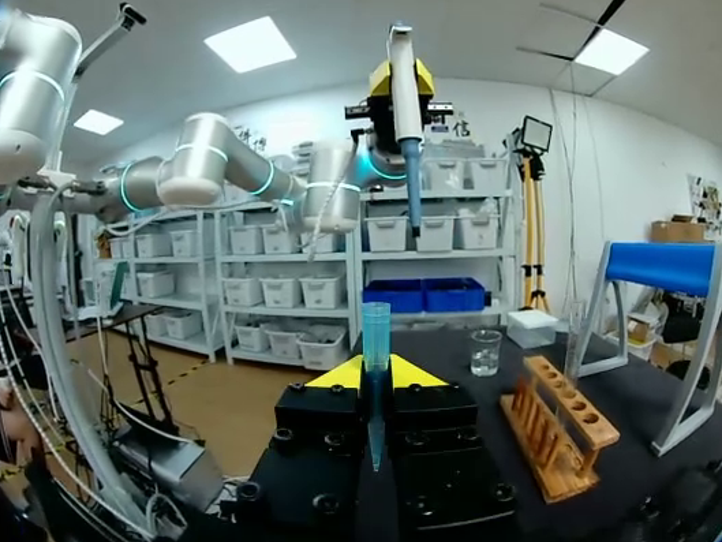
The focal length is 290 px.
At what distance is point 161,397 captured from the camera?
3.946 feet

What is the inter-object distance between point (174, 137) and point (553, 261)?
4.55 meters

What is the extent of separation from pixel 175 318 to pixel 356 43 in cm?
302.2

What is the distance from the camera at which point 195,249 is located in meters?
2.31

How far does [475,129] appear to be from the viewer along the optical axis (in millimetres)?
2272

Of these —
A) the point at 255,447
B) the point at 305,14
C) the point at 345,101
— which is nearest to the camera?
the point at 255,447

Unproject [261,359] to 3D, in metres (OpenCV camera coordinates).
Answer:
(-0.847, 0.756, 2.265)

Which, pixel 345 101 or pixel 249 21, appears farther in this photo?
pixel 345 101

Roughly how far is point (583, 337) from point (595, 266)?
8.633ft

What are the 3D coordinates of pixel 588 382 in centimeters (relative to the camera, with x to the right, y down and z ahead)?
(43.1, 22.6, 39.4)

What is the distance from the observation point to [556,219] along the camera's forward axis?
2219 millimetres

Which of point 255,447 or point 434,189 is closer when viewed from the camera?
point 255,447

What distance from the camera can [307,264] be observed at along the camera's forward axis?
252.7cm

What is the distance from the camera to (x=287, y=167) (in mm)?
2091

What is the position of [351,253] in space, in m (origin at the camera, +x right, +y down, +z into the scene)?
(-0.068, -0.126, 2.038)

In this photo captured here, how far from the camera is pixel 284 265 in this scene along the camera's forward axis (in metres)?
2.57

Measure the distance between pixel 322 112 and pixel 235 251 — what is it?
155.5 centimetres

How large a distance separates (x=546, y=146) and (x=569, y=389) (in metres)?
1.93

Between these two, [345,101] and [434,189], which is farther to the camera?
[345,101]

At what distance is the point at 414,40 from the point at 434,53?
262 mm

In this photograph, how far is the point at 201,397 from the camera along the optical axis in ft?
5.54

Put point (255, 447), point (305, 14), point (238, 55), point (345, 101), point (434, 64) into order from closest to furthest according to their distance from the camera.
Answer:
point (255, 447), point (305, 14), point (238, 55), point (434, 64), point (345, 101)

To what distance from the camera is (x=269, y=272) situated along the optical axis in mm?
2608
